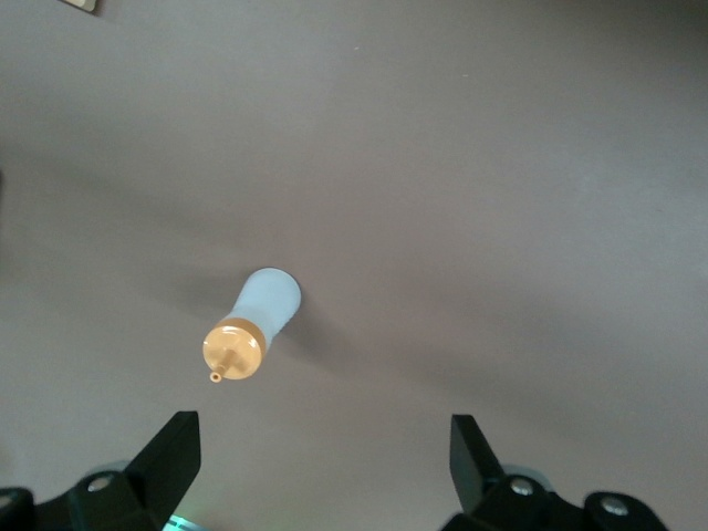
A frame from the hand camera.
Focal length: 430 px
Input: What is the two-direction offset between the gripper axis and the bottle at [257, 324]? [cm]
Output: Left by 8.1 centimetres; down by 2.2 centimetres.
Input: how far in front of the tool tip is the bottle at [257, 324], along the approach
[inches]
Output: Roughly 9.5 inches.
